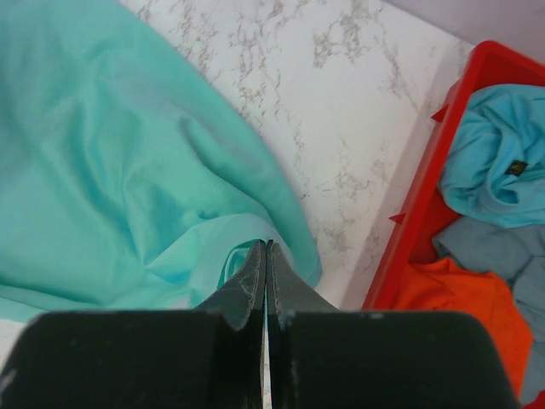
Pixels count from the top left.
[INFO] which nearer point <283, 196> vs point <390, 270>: point <390, 270>
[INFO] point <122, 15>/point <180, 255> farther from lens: point <122, 15>
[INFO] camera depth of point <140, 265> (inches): 14.2
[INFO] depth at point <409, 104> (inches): 16.9
